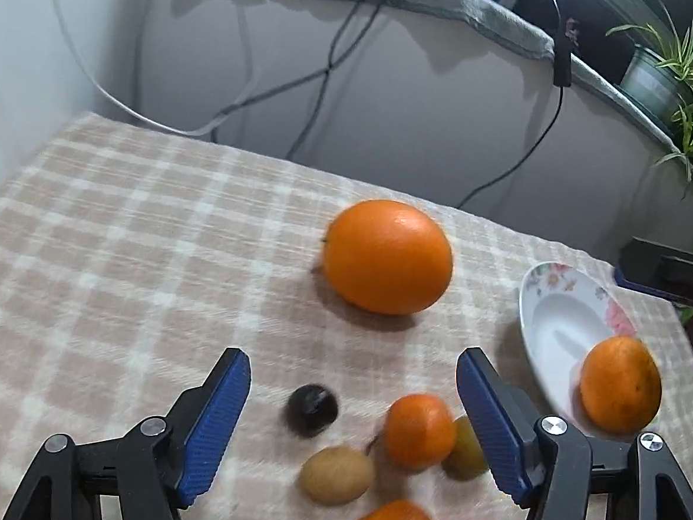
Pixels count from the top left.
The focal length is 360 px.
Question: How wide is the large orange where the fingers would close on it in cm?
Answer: 7.3 cm

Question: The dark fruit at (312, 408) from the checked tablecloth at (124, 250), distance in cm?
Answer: 13.8 cm

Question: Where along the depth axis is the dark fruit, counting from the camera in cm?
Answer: 14.7 cm

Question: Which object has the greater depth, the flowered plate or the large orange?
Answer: The flowered plate

